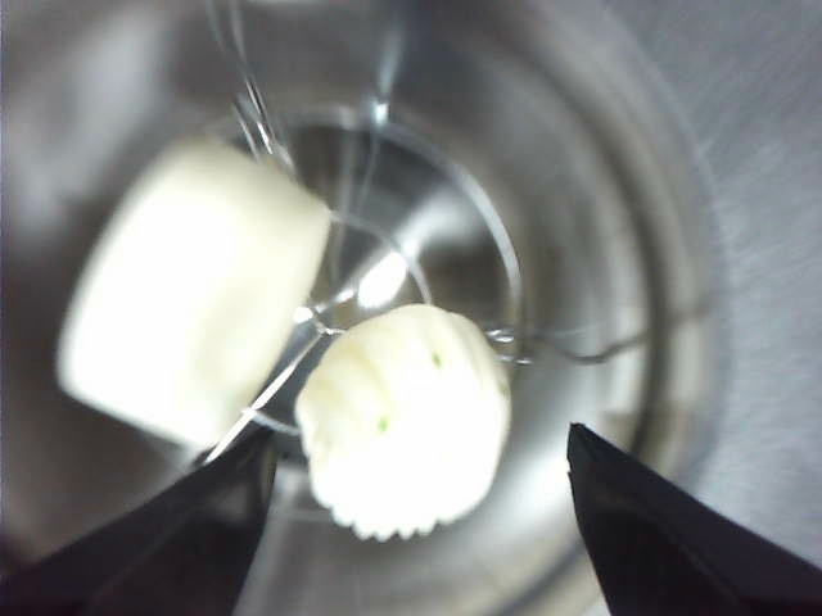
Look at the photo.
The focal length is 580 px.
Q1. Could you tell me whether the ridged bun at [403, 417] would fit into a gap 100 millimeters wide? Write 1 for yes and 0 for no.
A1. 1

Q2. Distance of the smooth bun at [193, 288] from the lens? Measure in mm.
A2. 113 millimeters

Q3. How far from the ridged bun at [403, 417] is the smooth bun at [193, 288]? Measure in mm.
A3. 52 millimeters

